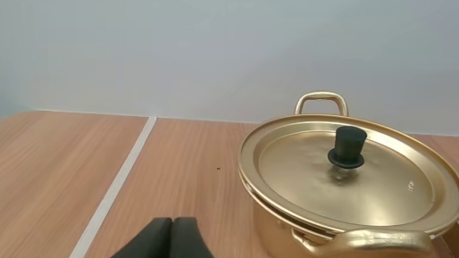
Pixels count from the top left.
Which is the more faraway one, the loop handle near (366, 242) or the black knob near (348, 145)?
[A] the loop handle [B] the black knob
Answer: [B] the black knob
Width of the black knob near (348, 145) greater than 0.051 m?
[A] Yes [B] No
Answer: [B] No
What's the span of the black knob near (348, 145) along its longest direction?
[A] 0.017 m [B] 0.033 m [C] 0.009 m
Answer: [B] 0.033 m
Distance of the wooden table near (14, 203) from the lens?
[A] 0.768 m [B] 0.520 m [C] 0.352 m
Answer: [C] 0.352 m
